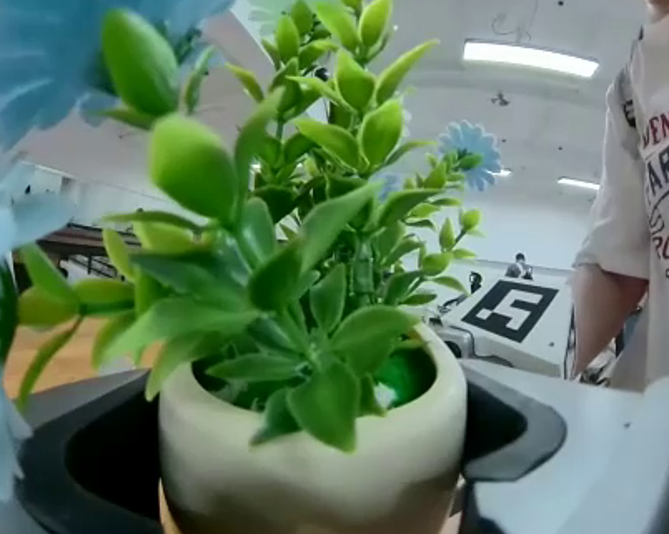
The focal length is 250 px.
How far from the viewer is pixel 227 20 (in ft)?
2.66

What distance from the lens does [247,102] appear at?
3.21m

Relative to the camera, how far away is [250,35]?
92.6 centimetres

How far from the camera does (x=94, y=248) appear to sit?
572 mm

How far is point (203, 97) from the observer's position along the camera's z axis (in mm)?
3107

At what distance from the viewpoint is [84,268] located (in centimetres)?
334.9

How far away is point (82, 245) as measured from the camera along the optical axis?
0.53m
